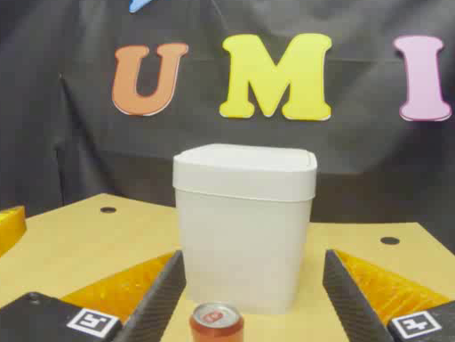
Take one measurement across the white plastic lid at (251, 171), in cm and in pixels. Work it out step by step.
Physical size ≈ 18.7 cm
Opposite edges: (174, 167), (315, 176)
Size in pixels = √((315 − 174)² + (176 − 167)²) = 141 px
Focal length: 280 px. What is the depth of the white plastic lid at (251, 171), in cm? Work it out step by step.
Depth = focal length × physical size / size in pixels = 280 × 18.7 / 141 = 37.1 cm
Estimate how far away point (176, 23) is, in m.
0.967
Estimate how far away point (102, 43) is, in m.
1.003
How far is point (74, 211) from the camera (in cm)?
74.3
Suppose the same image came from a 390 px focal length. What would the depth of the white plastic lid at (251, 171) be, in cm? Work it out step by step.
Depth = focal length × physical size / size in pixels = 390 × 18.7 / 141 = 51.7 cm
